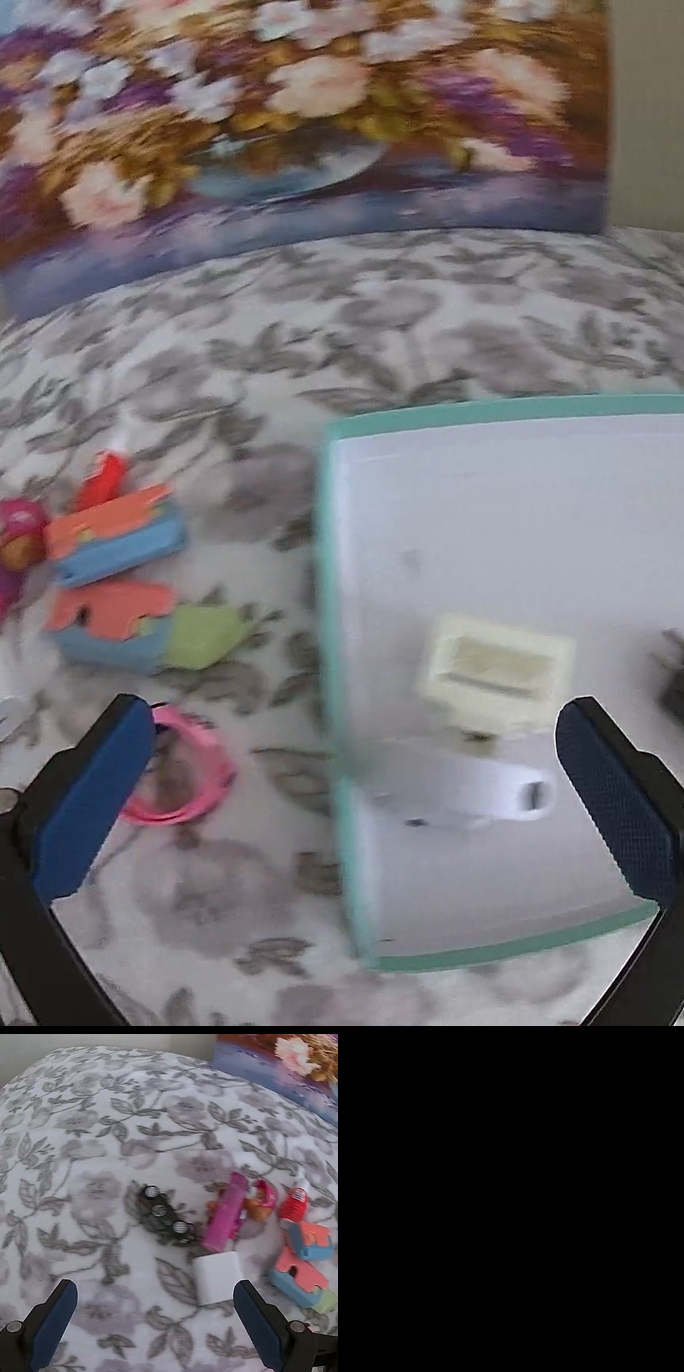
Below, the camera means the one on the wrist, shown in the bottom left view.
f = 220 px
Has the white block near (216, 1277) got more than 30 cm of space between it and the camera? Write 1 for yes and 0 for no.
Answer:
0
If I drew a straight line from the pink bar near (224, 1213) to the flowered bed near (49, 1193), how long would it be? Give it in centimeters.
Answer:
20.3 cm
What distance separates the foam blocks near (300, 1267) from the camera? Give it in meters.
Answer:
0.180 m
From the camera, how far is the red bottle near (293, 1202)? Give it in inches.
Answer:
8.6 in
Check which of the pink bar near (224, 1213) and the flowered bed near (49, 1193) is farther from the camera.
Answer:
the flowered bed
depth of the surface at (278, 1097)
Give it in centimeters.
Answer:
33.9 cm
